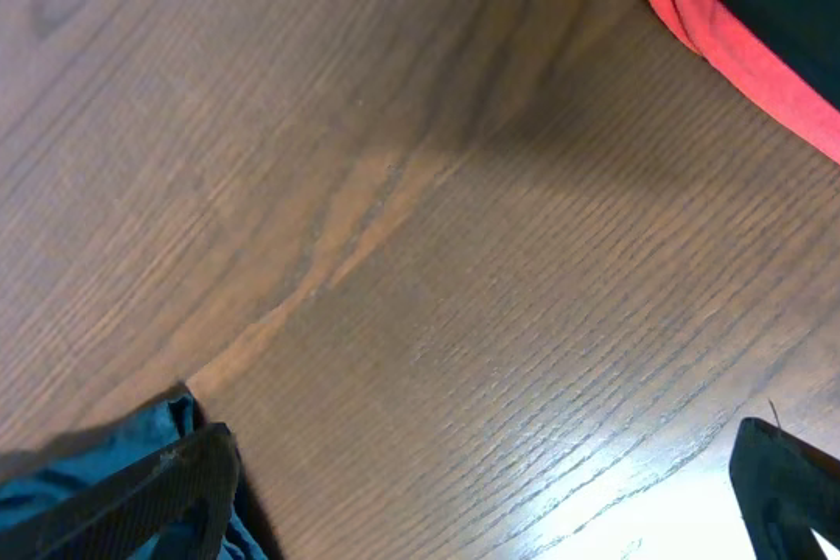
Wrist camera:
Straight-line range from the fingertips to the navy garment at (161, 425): 0.28m.
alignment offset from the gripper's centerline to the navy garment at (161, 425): Left: 0.19m / down: 0.13m.
